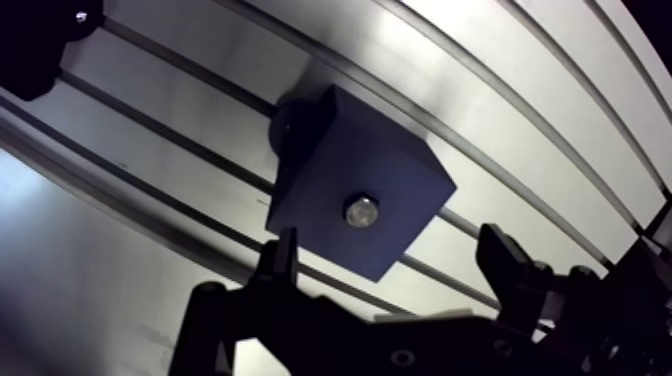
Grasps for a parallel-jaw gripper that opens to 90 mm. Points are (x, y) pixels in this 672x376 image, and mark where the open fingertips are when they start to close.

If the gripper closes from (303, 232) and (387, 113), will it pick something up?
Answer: Yes

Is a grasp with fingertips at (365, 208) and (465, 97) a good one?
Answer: No

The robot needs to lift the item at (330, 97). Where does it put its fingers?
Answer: [[302, 233], [387, 111]]

